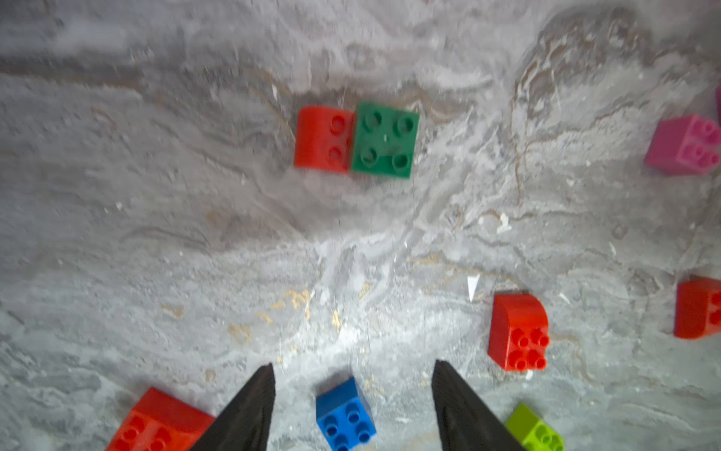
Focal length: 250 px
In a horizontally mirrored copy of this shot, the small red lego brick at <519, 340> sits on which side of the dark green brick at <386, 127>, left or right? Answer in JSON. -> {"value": "left"}
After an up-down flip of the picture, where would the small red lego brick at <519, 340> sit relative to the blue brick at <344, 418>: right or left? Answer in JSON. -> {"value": "right"}
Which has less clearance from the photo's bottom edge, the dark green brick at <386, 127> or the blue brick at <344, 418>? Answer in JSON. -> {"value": "the blue brick"}
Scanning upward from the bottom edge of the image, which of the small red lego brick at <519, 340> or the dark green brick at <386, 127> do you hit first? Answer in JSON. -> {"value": "the small red lego brick"}
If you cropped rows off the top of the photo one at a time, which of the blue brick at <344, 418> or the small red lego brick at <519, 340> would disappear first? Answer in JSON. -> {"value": "the small red lego brick"}
